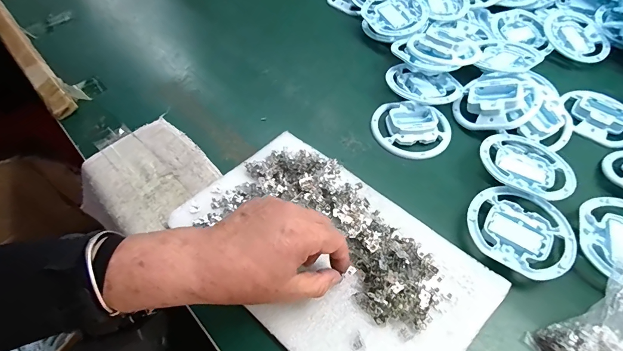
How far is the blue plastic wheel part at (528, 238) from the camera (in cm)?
36.9
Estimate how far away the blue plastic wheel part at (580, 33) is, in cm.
56.9
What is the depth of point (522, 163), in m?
0.408
